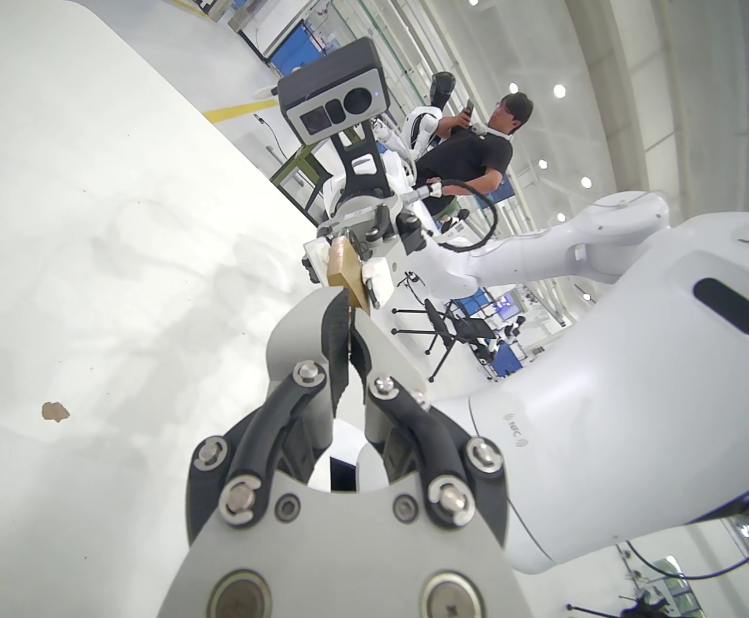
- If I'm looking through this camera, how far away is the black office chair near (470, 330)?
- The estimated depth of the black office chair near (470, 330) from the camera is 309.6 cm.
